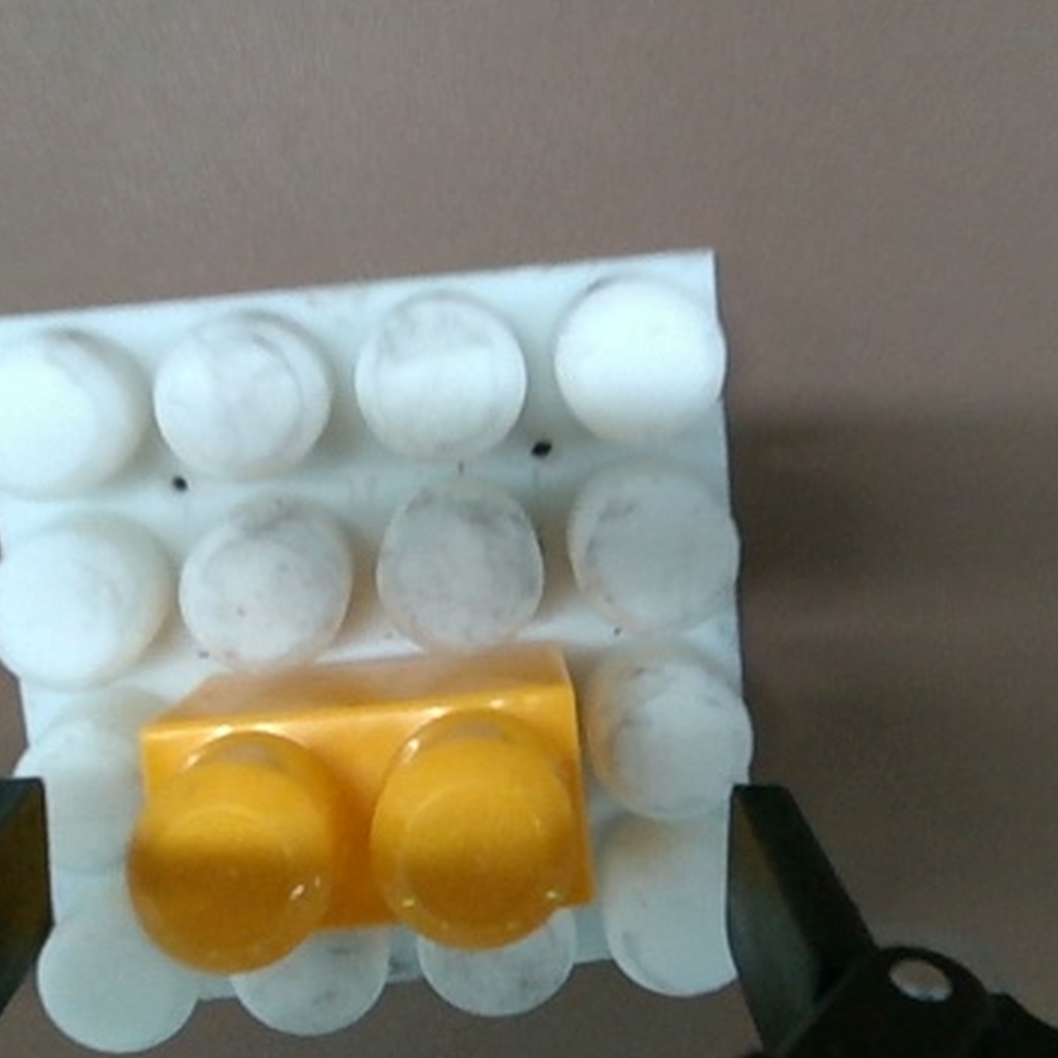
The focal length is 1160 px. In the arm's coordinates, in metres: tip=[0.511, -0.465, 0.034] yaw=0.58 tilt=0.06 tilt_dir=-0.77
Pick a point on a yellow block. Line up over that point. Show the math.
Yellow block: pixel (362, 800)
Where the gripper would land: (392, 810)
Error right in the picture: about -0.004 m
Error up in the picture: about 0.003 m
Picture right, in the arm's axes = (cos(yaw), sin(yaw)) = (cos(0.58), sin(0.58)) = (0.836, 0.548)
Picture up, in the arm's axes = (-sin(yaw), cos(yaw)) = (-0.548, 0.836)
Move = error right * picture right + error up * picture up = -0.004 * (0.836, 0.548) + 0.003 * (-0.548, 0.836) = (-0.005, 0.000) m
Goal = tip + move = (0.511, -0.465) + (-0.005, 0.000) = (0.506, -0.465) m
Length of the move = sqrt((-0.005)^2 + 0.000^2) = 0.005 m
Lined up before moving (within 0.02 m)? 0.005 < 0.02, so yes
